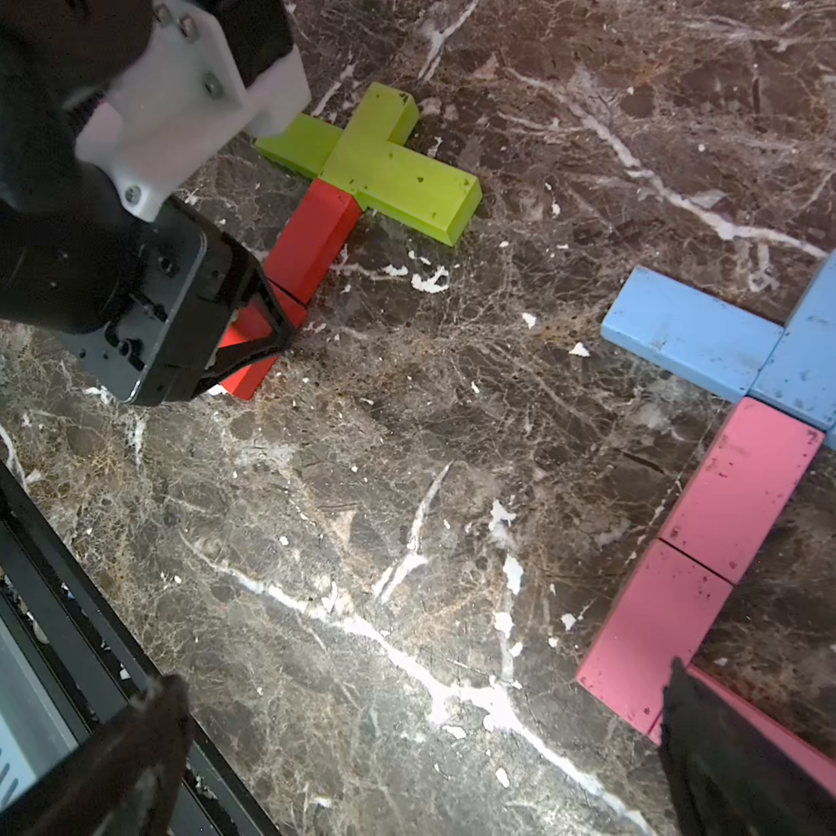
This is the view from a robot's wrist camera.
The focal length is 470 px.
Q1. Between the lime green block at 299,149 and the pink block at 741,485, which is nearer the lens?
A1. pink block

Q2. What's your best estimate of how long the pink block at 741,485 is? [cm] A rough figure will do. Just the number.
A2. 6

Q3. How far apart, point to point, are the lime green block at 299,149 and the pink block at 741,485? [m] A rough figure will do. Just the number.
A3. 0.28

